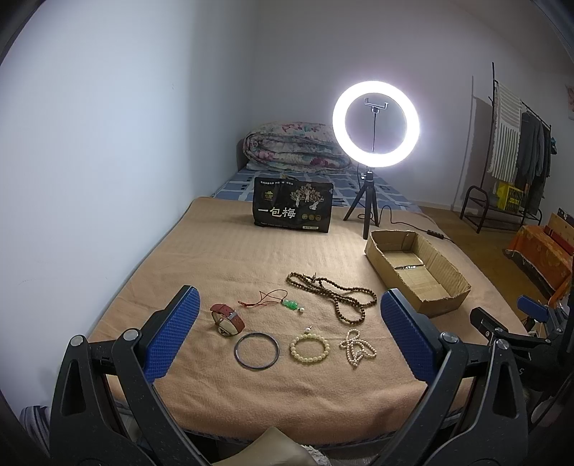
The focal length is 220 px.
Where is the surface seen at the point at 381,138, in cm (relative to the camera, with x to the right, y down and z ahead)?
(28.1, -26.5, 59.1)

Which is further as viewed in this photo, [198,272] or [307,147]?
[307,147]

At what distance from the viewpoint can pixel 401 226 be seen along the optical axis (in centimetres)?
75.4

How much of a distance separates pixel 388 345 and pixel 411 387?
0.094m

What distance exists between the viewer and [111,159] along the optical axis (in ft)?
1.108

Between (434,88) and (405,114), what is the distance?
1.726 meters

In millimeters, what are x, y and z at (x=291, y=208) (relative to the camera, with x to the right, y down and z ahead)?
(12, -53, 662)

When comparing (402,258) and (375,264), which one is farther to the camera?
(402,258)

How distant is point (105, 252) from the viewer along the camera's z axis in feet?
1.131

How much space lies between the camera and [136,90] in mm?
354

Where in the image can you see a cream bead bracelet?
(309,348)

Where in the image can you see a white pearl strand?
(354, 350)

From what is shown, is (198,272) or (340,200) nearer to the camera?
(198,272)

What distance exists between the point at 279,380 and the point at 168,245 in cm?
45.6

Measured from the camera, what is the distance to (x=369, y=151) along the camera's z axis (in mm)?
610

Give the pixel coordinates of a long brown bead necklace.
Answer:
(333, 296)

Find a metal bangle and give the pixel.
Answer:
[256,350]

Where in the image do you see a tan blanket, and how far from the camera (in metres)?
[222,258], 0.518 metres

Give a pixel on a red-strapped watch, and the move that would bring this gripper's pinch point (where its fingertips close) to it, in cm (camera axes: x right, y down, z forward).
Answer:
(226, 319), offset (-9.4, 10.9, 18.2)

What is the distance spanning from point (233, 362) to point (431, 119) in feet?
7.594

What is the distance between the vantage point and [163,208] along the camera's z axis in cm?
58.6

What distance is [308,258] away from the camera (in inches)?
21.54

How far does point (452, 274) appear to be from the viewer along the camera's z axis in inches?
16.29
